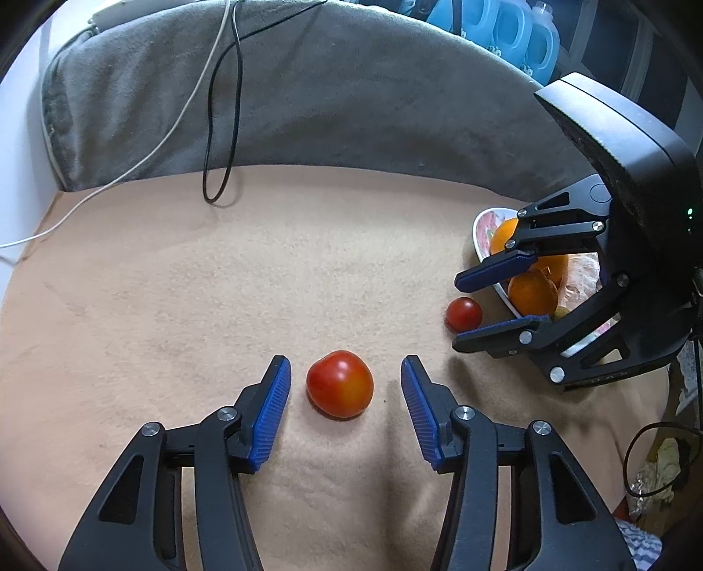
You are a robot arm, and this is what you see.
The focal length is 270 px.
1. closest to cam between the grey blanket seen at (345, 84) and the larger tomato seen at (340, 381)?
the larger tomato
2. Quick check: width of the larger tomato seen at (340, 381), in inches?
approximately 1.2 inches
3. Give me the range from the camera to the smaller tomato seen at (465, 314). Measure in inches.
approximately 6.4 inches
